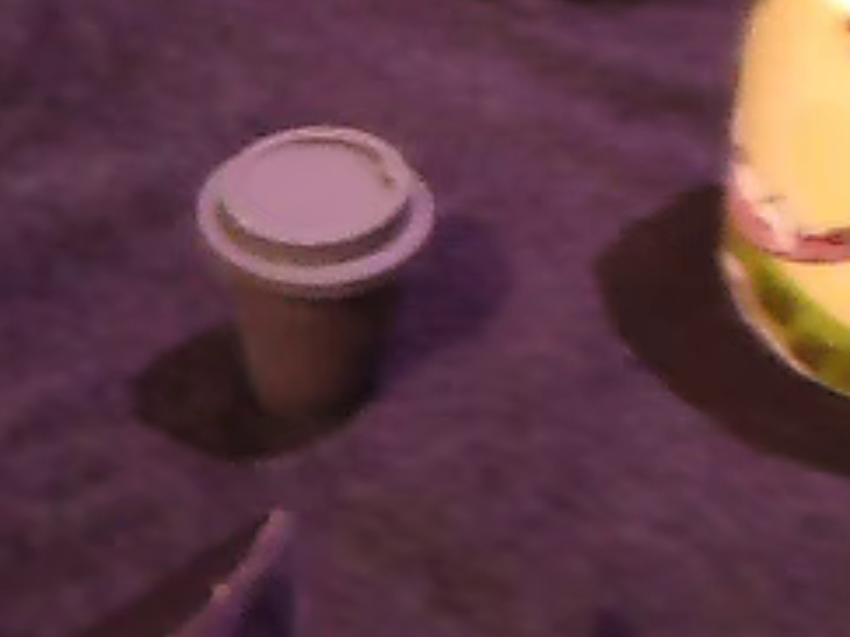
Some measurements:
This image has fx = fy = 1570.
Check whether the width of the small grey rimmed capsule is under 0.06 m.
yes
